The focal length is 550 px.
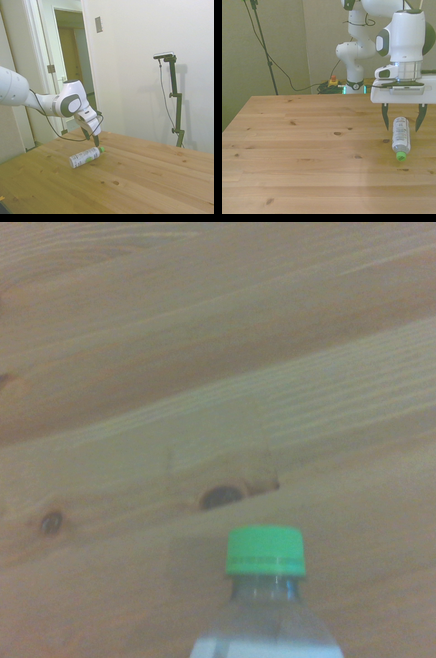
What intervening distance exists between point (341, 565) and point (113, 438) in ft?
0.368

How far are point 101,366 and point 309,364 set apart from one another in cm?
9.8

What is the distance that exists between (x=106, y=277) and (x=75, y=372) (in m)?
0.054

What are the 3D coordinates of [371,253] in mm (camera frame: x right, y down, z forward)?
(74, -90, 272)

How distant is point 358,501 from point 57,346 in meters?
0.157

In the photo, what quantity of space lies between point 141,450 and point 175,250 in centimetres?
10.8

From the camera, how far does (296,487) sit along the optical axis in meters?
0.235

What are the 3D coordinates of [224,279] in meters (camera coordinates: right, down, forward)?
(0.003, -0.079, 0.273)

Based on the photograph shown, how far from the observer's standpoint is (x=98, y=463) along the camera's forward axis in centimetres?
24.4

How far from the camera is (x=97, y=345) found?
10.43 inches

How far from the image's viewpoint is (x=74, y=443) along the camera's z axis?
0.248 m

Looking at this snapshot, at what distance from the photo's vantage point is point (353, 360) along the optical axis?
0.253 metres

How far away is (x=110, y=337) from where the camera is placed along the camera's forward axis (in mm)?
266

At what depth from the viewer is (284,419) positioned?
246 millimetres

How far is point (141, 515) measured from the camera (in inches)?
9.24

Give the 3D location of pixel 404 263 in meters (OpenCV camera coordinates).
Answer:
(0.088, -0.084, 0.269)

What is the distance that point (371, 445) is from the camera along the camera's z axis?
0.783ft

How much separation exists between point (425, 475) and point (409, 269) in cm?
10.2
